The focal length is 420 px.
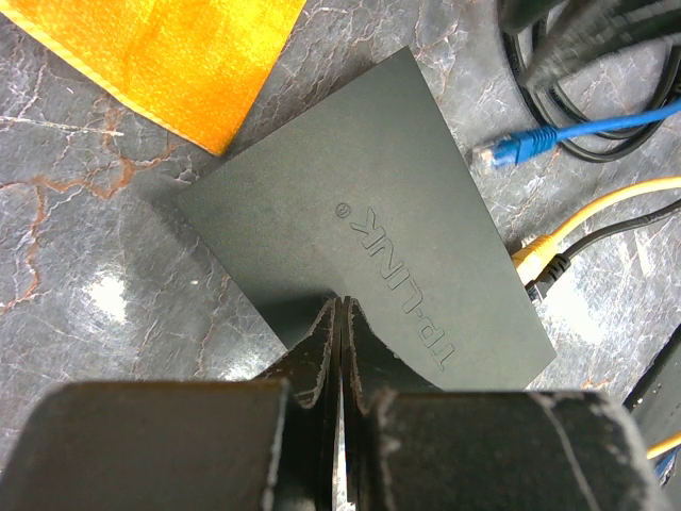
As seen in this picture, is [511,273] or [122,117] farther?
[511,273]

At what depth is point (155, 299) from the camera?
0.15 meters

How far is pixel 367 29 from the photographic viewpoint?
169mm

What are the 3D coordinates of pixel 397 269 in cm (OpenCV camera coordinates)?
(2.0, 0.5, 16.2)

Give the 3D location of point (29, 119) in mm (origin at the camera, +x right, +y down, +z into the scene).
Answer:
(-101, -44, 131)

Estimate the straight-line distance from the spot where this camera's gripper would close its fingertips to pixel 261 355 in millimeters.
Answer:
46

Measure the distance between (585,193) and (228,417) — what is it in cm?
24.8

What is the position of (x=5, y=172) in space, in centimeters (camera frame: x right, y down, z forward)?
(-10.8, -2.7, 13.1)

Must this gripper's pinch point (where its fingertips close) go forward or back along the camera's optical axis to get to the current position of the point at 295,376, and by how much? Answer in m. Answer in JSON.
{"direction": "back", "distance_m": 0.067}

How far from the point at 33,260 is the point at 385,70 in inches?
5.36

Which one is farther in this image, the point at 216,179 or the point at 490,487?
the point at 216,179

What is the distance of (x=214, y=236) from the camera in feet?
0.44

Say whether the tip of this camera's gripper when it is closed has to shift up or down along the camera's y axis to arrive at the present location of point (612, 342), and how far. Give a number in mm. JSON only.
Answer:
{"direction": "down", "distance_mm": 35}

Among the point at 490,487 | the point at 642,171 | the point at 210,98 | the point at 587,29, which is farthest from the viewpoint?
the point at 642,171

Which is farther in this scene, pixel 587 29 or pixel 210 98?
pixel 210 98

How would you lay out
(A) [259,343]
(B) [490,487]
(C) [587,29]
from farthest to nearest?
(A) [259,343]
(C) [587,29]
(B) [490,487]

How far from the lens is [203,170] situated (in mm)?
153

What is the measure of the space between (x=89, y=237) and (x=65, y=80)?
51 mm

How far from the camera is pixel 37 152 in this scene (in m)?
0.13

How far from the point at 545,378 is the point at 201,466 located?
250mm

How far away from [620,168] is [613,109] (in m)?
0.03

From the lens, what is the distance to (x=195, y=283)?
0.517 ft

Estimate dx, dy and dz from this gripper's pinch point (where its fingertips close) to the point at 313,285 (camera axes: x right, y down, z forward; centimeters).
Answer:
(-1.0, -0.8, 0.0)

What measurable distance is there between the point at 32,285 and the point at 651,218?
29.4 cm

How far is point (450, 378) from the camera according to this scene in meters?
0.18

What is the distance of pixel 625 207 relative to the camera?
0.24 meters

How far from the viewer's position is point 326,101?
0.464ft
